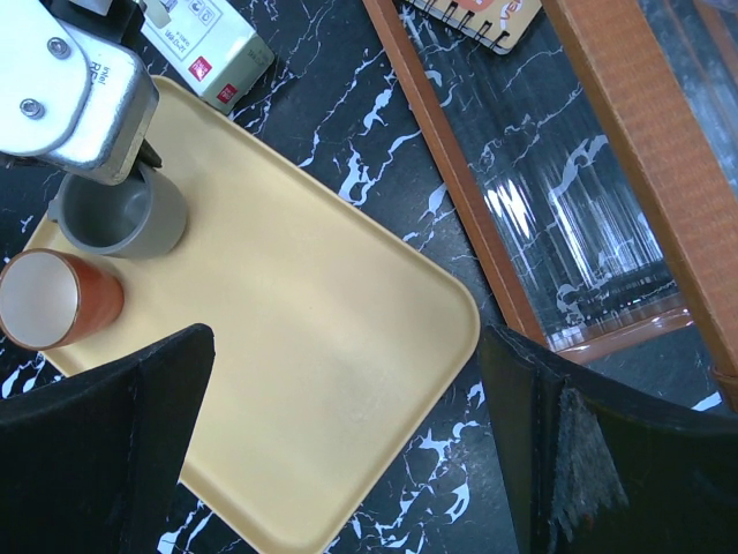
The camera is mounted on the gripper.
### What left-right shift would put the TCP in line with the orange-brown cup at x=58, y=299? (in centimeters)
left 18.5 cm

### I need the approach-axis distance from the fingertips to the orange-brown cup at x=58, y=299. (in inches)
3.6 in

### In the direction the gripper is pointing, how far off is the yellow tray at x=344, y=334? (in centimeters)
8.1 cm

